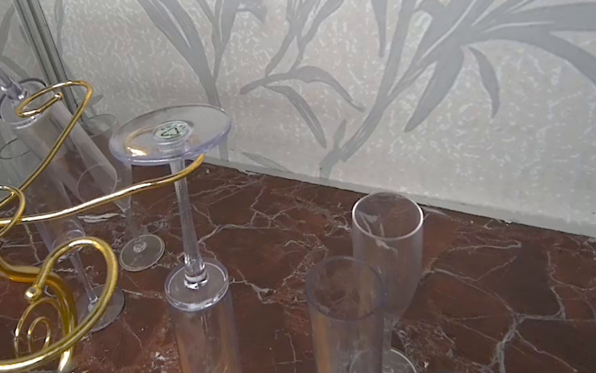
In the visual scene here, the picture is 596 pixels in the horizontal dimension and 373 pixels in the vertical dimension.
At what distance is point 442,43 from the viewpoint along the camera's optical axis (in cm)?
59.0

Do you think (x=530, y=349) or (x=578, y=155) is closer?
(x=530, y=349)

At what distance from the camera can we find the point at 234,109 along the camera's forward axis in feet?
2.567

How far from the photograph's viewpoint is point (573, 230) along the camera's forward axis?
0.648 meters

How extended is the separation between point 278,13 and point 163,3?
21.4 centimetres

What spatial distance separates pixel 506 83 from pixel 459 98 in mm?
60

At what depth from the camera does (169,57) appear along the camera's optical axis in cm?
77.0

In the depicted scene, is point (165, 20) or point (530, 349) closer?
point (530, 349)

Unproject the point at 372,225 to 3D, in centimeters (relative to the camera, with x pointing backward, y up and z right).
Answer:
(-38.8, -2.9, 5.9)

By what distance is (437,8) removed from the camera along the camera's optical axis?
567 millimetres

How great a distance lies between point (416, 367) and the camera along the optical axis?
1.650ft

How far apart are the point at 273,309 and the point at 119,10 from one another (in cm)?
56.0

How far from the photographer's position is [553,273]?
58.2 cm

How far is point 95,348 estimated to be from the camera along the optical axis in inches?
21.29

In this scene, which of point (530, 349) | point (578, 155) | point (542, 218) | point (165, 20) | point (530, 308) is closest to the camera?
point (530, 349)

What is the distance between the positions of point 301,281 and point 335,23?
13.31 inches

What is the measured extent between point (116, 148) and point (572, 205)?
2.066 feet

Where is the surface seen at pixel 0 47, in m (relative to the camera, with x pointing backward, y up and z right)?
(-0.781, 0.254, -0.585)

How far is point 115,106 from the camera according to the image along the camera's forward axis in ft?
2.946

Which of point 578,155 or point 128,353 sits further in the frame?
point 578,155

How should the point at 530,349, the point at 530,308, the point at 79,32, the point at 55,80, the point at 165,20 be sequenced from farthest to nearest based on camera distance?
the point at 55,80
the point at 79,32
the point at 165,20
the point at 530,308
the point at 530,349

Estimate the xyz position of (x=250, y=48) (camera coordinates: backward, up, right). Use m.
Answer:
(-0.698, 0.212, -0.081)

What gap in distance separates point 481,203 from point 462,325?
0.226 m
